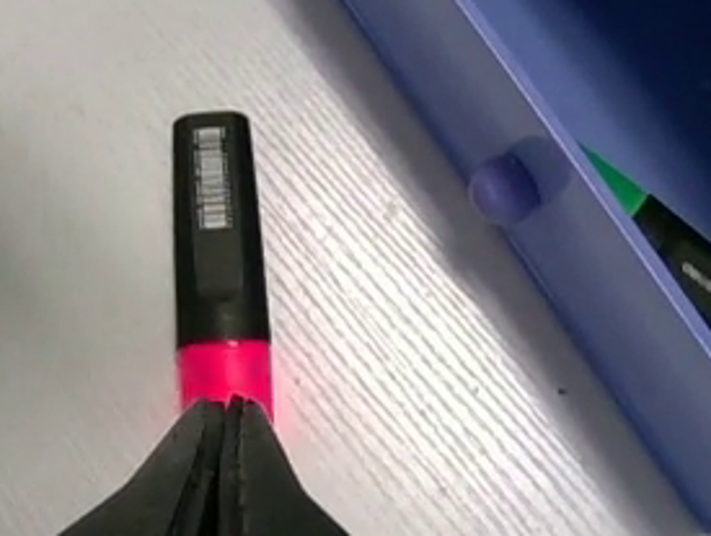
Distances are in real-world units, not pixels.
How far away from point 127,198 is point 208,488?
217mm

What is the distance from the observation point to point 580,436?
303mm

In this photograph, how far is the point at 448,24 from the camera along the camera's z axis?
10.45 inches

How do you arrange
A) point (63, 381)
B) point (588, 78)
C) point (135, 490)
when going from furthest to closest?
point (588, 78) → point (63, 381) → point (135, 490)

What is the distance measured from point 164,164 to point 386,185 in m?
0.070

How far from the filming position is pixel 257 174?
1.042ft

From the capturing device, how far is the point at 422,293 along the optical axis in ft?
1.022

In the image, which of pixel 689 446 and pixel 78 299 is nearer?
pixel 689 446

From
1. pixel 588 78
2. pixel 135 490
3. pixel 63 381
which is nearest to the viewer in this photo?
pixel 135 490

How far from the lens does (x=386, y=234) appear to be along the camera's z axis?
12.42 inches

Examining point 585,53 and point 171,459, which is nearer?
point 171,459

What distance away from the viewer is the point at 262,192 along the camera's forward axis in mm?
316

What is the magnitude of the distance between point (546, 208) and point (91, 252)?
5.38 inches

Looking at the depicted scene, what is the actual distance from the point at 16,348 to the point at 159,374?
44 millimetres

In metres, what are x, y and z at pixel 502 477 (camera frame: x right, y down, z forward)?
(0.043, 0.062, 0.299)

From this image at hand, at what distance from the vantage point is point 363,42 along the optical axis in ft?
1.085

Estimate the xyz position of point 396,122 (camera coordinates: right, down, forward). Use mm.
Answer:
(12, -45, 325)

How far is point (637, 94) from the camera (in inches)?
12.99

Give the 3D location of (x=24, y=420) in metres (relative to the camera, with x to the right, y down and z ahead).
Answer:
(-0.099, 0.046, 0.294)

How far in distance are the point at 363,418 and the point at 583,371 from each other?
0.067 m

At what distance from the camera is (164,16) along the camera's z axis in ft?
1.080

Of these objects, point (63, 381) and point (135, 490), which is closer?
point (135, 490)

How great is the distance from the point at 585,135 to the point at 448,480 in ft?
0.380
